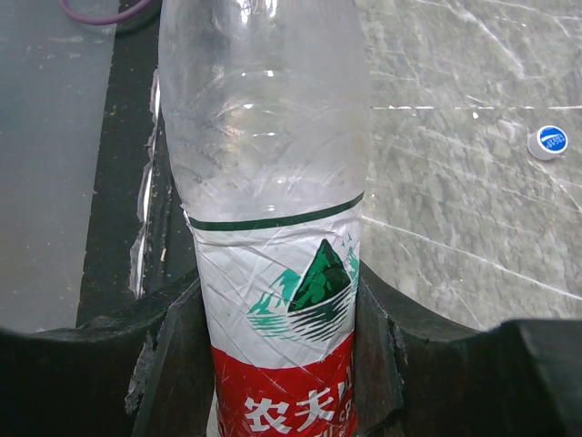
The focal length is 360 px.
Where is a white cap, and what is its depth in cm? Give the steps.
Location: (546, 143)
Edges: (539, 128), (556, 157)
Size in pixels = √((556 - 539)² + (157 - 128)²) = 34 px
Actual size ≈ 3.1 cm
Depth = focal length · actual size / size in pixels = 360 · 3.1 / 34 = 32.8 cm
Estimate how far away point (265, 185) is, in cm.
7.9
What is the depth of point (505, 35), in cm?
38.1
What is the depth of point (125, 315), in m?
0.083
